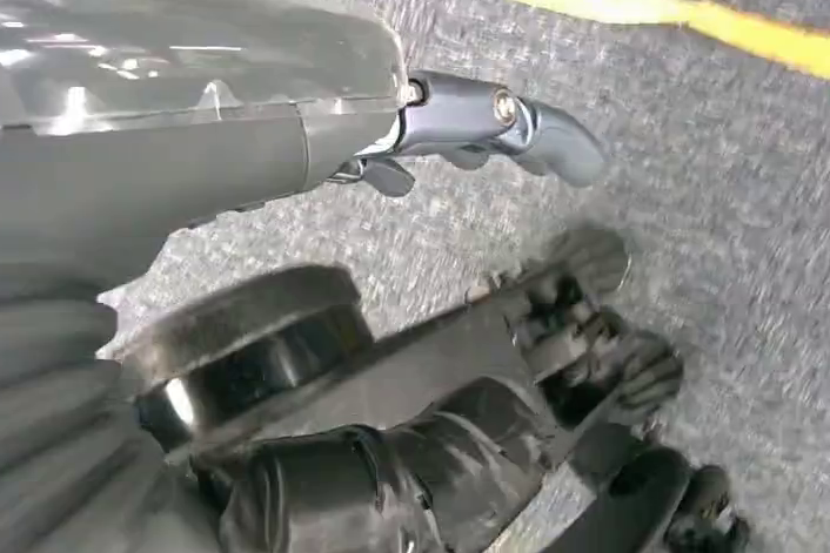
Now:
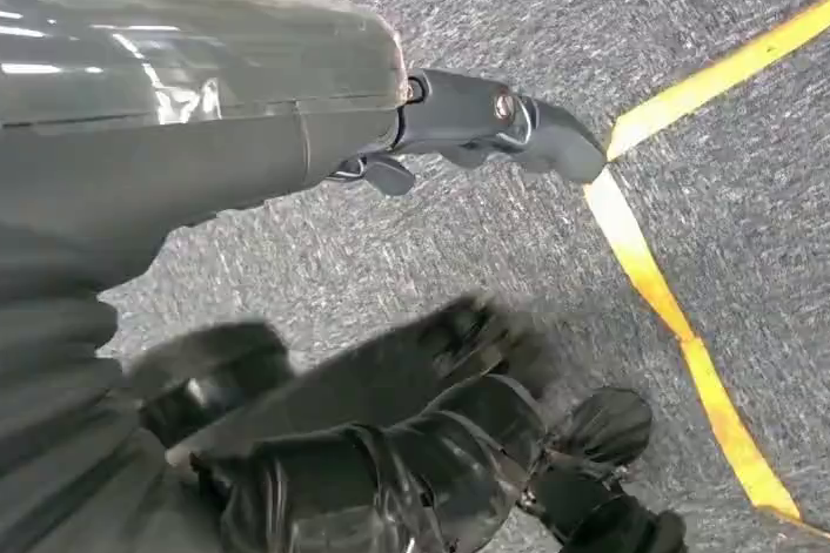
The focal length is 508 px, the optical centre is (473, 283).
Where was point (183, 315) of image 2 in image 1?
hidden
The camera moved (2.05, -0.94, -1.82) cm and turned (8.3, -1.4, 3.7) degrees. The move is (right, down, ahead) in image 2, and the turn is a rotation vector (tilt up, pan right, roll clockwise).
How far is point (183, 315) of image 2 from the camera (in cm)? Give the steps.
In image 1: hidden, so can't triangulate
Estimated depth ≈ 65.0 cm
